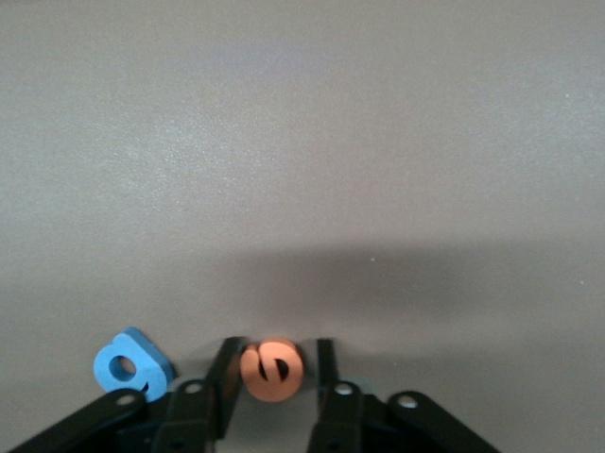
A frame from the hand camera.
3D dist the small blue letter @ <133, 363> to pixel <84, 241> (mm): 57
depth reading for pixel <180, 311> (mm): 158
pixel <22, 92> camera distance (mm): 153
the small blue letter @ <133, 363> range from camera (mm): 156
